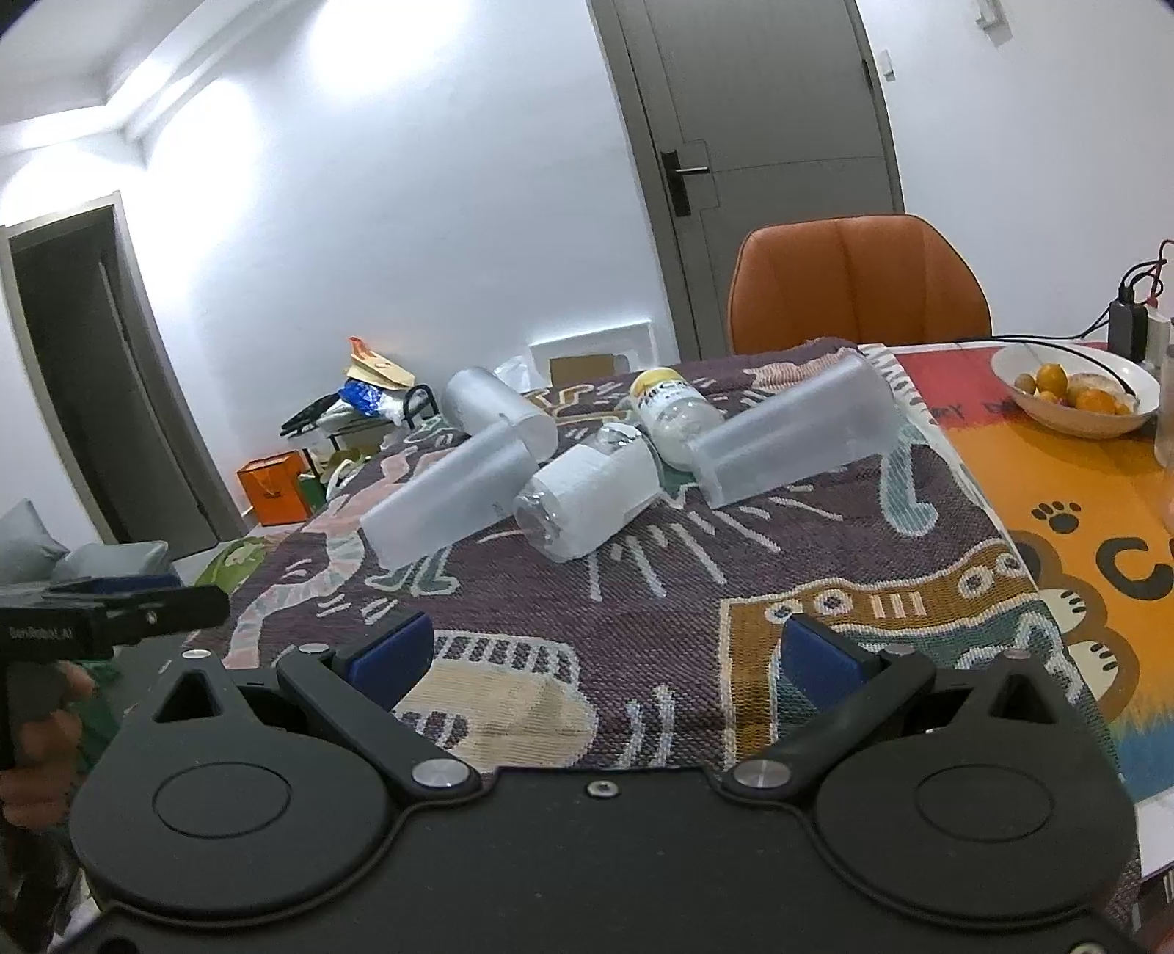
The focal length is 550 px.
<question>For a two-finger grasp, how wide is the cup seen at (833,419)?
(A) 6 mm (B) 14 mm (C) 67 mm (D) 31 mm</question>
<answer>C</answer>
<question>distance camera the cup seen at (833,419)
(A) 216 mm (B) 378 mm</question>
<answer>B</answer>
